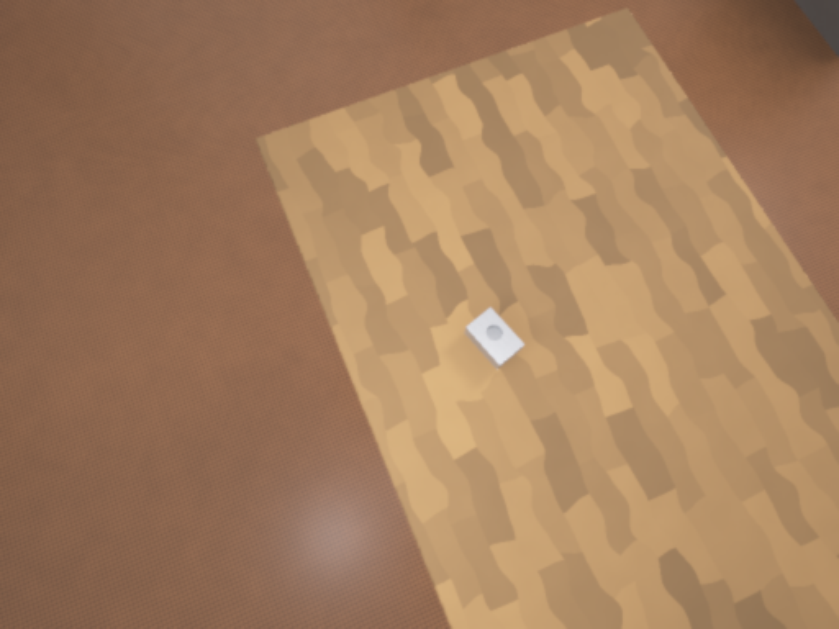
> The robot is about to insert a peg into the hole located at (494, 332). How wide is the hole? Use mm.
21
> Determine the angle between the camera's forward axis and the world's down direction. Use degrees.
18
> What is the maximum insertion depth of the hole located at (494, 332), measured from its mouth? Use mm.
11
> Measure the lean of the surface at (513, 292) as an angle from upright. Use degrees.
90
